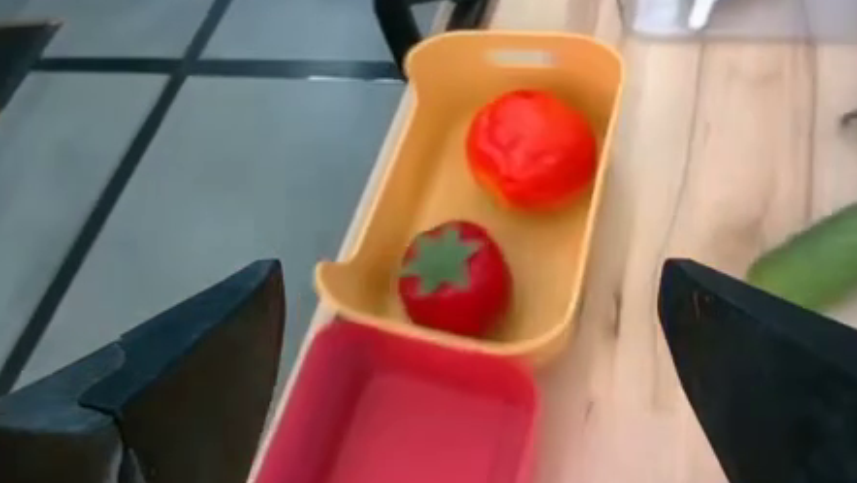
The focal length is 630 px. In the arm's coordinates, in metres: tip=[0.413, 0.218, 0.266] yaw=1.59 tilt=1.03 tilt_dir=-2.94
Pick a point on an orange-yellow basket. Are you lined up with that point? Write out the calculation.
Orange-yellow basket: at (375, 220)
Going straight down, the gripper lands: below the image
Gap right in the image ≈ -0.103 m
Gap up in the image ≈ 0.173 m
Image right, in the arm's axes = (cos(yaw), sin(yaw)) = (cos(1.59), sin(1.59)) = (-0.019, 1.000)
Image up, in the arm's axes = (-sin(yaw), cos(yaw)) = (-1.000, -0.019)
Move = gap right * image right + gap up * image up = -0.103 * (-0.019, 1.000) + 0.173 * (-1.000, -0.019) = (-0.171, -0.106) m
Goal = tip + move = (0.413, 0.218) + (-0.171, -0.106) = (0.242, 0.112) m
Distance to move = sqrt((-0.171)^2 + (-0.106)^2) = 0.201 m
Lined up (within 0.02 m)? 0.201 >= 0.02, so no
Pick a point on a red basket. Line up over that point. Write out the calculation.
Red basket: at (410, 429)
Going straight down, the gripper lands: below the image
Gap right in the image ≈ -0.095 m
Gap up in the image ≈ 0.058 m
Image right, in the arm's axes = (cos(yaw), sin(yaw)) = (cos(1.59), sin(1.59)) = (-0.019, 1.000)
Image up, in the arm's axes = (-sin(yaw), cos(yaw)) = (-1.000, -0.019)
Move = gap right * image right + gap up * image up = -0.095 * (-0.019, 1.000) + 0.058 * (-1.000, -0.019) = (-0.056, -0.096) m
Goal = tip + move = (0.413, 0.218) + (-0.056, -0.096) = (0.357, 0.122) m
Distance to move = sqrt((-0.056)^2 + (-0.096)^2) = 0.111 m
Lined up before the move (within 0.02 m)? 0.111 >= 0.02, so no
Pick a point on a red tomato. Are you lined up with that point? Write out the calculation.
Red tomato: at (454, 278)
Going straight down, the gripper lands: below the image
Gap right in the image ≈ -0.050 m
Gap up in the image ≈ 0.117 m
Image right, in the arm's axes = (cos(yaw), sin(yaw)) = (cos(1.59), sin(1.59)) = (-0.019, 1.000)
Image up, in the arm's axes = (-sin(yaw), cos(yaw)) = (-1.000, -0.019)
Move = gap right * image right + gap up * image up = -0.050 * (-0.019, 1.000) + 0.117 * (-1.000, -0.019) = (-0.116, -0.052) m
Goal = tip + move = (0.413, 0.218) + (-0.116, -0.052) = (0.297, 0.166) m
Distance to move = sqrt((-0.116)^2 + (-0.052)^2) = 0.127 m
Lined up (within 0.02 m)? 0.127 >= 0.02, so no
